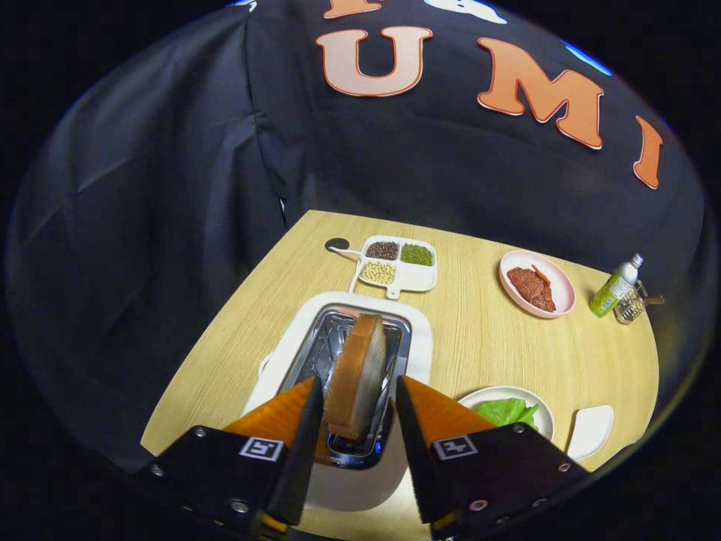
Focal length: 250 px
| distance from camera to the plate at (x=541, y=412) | 9 inches. |
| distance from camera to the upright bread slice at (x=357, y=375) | 4 inches. |
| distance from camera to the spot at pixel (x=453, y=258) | 21 inches. |
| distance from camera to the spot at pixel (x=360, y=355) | 5 inches. |
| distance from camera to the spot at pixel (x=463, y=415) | 3 inches. |
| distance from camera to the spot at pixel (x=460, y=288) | 18 inches. |
